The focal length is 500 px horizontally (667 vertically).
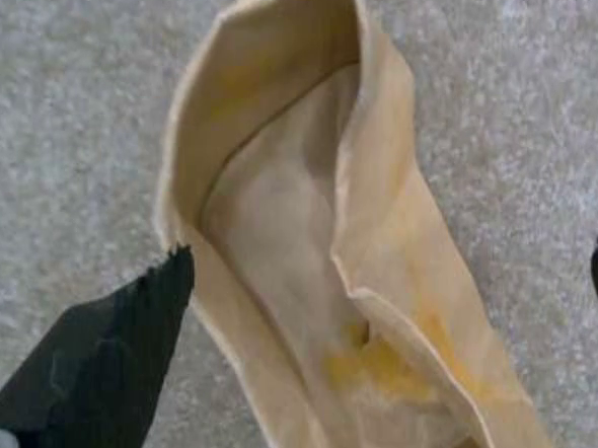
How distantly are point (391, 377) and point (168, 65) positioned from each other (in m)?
0.129

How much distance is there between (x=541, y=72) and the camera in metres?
0.231

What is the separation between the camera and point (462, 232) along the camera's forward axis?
222 millimetres

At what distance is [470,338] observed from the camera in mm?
209

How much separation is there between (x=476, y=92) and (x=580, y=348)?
0.113m

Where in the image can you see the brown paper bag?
[357,309]

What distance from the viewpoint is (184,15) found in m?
0.198

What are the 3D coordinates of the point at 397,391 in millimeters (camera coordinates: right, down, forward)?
(43, 54, 207)

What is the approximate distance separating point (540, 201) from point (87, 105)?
0.200 meters

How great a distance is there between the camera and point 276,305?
7.95 inches

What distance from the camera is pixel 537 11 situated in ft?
0.757

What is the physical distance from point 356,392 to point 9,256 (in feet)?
0.442

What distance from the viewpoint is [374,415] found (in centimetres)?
20.7

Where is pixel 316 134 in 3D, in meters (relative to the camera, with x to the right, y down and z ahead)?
(0.008, -0.027, 0.203)

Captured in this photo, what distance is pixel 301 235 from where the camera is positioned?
204mm
